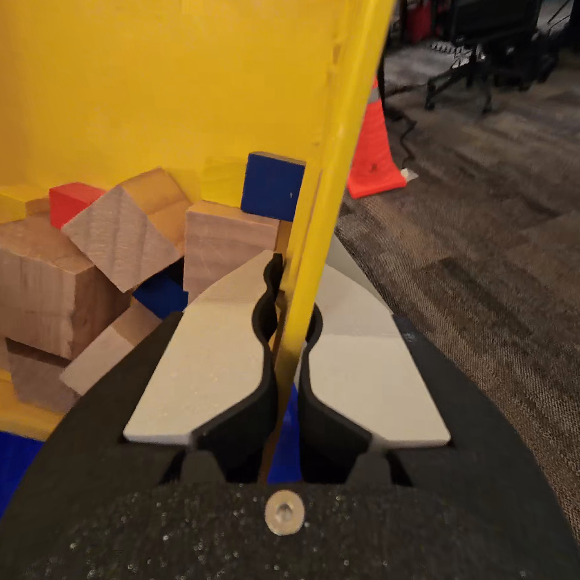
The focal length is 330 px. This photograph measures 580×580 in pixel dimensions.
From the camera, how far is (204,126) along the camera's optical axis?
157mm

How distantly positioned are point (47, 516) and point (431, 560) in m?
0.06

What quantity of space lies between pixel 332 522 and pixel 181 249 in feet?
0.41

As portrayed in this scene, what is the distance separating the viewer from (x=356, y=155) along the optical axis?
1682mm

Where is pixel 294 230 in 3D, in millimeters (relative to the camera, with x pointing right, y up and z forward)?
(1, 23, 123)

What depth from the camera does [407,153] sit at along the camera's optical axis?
197.6 cm

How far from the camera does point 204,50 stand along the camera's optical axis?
146 millimetres

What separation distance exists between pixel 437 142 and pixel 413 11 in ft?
8.75

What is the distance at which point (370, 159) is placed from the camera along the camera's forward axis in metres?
1.67

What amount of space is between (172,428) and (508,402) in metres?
1.07

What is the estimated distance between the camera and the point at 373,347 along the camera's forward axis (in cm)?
8.4

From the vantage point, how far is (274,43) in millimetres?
142

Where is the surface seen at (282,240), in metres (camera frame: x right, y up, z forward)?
(-0.004, 0.024, 0.155)

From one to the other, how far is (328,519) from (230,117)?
160mm

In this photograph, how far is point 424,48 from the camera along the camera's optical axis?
3.52 meters

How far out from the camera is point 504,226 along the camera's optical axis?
53.91 inches

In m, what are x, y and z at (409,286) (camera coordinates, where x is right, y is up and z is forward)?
(0.454, 0.018, 1.257)
